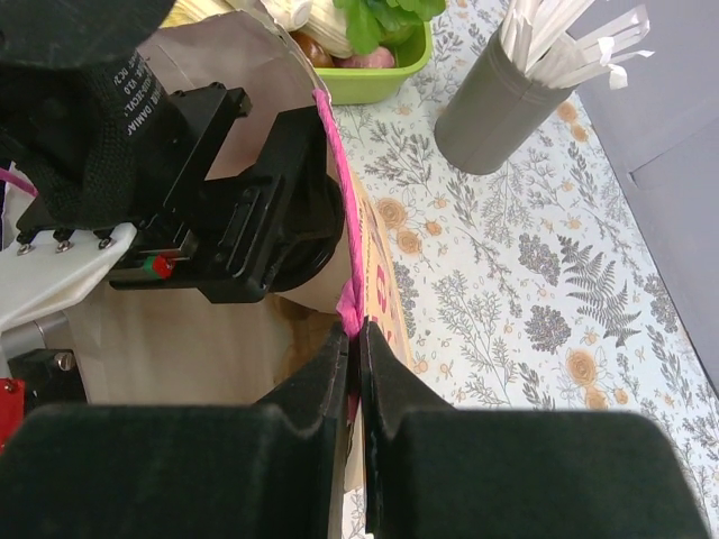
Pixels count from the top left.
[request] What's the z-distance of the surface at <152, 518> from the camera? Use millimetres. Roughly is fine.
[reply] 29
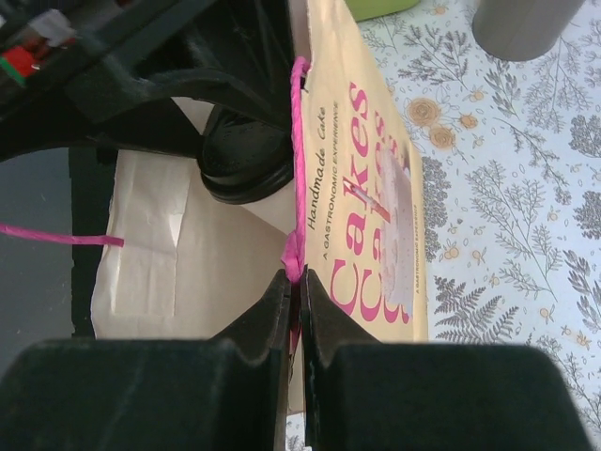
[request] What's the z-distance of the surface at <315, 214> from the camera? Use millimetres. Roughly is fine.
[reply] 150
